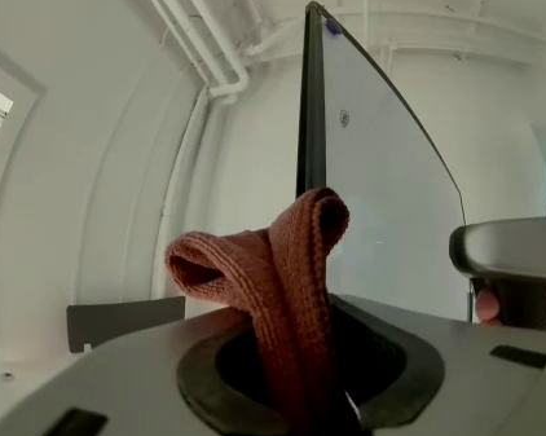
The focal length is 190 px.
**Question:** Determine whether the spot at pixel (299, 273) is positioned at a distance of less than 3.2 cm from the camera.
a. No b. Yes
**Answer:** a.

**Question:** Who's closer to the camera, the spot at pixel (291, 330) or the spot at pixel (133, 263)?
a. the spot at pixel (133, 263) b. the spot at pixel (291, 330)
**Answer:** b.

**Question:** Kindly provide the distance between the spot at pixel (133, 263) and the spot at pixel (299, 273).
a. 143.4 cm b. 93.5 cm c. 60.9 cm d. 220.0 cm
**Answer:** a.

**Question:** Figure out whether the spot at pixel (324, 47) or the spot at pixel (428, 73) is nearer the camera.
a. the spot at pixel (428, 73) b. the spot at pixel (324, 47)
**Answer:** b.

